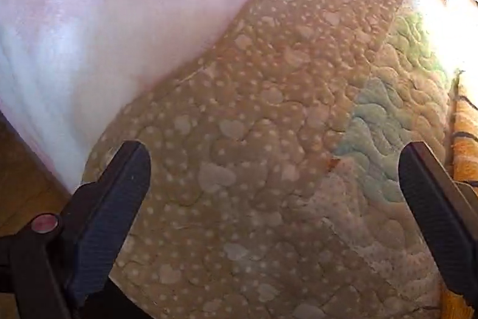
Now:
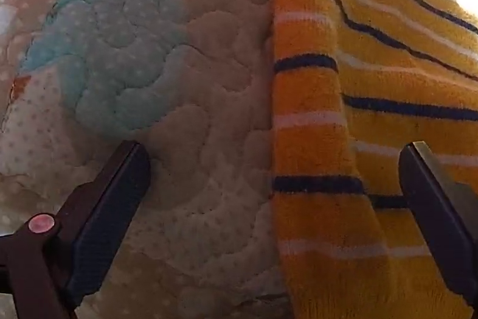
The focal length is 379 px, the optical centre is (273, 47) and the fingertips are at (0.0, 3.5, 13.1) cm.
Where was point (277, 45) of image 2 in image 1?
[457, 172]
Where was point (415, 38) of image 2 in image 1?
out of view
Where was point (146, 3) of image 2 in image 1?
[394, 130]
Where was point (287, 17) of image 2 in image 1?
[465, 159]
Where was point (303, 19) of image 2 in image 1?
[474, 161]
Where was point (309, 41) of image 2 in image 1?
[477, 174]
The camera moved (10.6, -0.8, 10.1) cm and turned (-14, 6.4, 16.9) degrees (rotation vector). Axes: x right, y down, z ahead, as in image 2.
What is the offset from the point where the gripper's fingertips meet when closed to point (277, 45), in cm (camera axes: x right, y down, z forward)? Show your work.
Same point in image 1: (457, 172)
Lens distortion: too large to triangulate
Depth ≈ 14.3 cm
Right of the camera = (x - centre x) × depth / focal length = (277 - 273) × 14.3 / 379 = 0.2 cm
Down from the camera = (y - centre y) × depth / focal length = (45 - 47) × 14.3 / 379 = -0.1 cm
Offset = (right, down, depth) - fingertips = (0.2, -0.1, 14.3) - (0.0, 3.5, 13.1) = (0.2, -3.6, 1.2) cm
If I closed now, would that point be between the fingertips? no
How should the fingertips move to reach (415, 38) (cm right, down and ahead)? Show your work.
Same point in image 1: out of view, so can't triangulate
Depth ≈ 18.4 cm
Right of the camera ≈ 7.3 cm
Down from the camera ≈ -0.4 cm
Offset = (right, down, depth) - fingertips = (7.3, -0.4, 18.4) - (0.0, 3.5, 13.1) = (7.3, -3.9, 5.3) cm
If I closed now, would that point be between the fingertips? no
